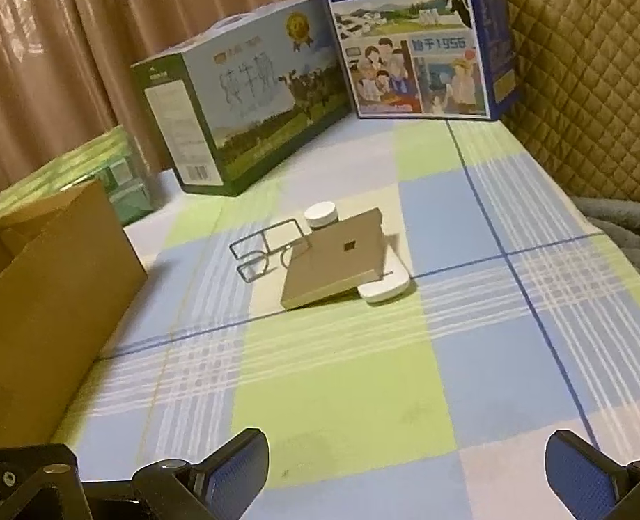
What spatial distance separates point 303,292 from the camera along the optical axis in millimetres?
431

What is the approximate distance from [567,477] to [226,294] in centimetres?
41.7

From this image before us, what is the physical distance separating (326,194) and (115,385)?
310 mm

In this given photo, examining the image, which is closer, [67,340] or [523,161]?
[67,340]

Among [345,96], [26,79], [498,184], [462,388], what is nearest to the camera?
[462,388]

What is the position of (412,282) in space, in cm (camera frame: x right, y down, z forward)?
(7.4, 1.8, 41.6)

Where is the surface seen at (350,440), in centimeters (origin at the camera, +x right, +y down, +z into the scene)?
(1.7, 11.0, 30.5)

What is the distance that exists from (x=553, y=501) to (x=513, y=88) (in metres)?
0.586

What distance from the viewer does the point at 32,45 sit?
145.0cm

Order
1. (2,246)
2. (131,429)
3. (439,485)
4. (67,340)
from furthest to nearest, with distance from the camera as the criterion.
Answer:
(2,246) → (67,340) → (131,429) → (439,485)

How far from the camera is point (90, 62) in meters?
1.494

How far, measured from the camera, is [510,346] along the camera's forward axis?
0.325 metres

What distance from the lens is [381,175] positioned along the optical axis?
23.44 inches

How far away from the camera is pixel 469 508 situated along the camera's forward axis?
9.46 inches

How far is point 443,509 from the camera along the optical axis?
9.67 inches

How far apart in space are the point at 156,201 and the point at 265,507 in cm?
57.1

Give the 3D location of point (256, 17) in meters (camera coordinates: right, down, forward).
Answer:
(-0.095, -0.328, 0.651)

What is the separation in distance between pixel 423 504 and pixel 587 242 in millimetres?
258

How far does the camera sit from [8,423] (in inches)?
13.92

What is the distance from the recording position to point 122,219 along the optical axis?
0.708 meters

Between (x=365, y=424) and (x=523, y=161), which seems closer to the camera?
(x=365, y=424)

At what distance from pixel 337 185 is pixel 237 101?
0.581ft

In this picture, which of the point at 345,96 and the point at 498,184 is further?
the point at 345,96
